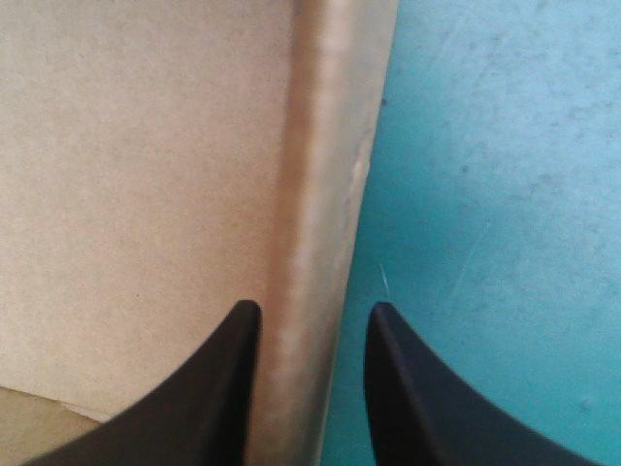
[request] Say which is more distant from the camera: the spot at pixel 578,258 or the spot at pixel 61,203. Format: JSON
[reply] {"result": "spot at pixel 61,203"}
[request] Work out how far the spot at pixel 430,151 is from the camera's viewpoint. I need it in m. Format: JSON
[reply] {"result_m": 0.143}
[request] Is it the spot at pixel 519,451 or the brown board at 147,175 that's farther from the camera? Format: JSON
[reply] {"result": "brown board at 147,175"}
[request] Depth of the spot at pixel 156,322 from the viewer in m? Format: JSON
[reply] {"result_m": 0.173}
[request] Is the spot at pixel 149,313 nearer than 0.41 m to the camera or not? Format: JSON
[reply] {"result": true}
